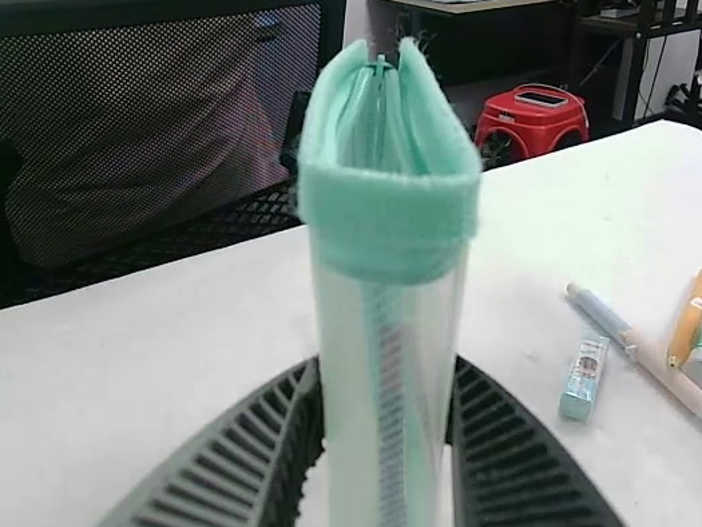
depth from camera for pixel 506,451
110 mm
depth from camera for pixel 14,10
577 mm
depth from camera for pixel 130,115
692 mm
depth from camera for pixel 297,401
125 mm
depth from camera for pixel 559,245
498 mm
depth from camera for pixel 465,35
2647 mm
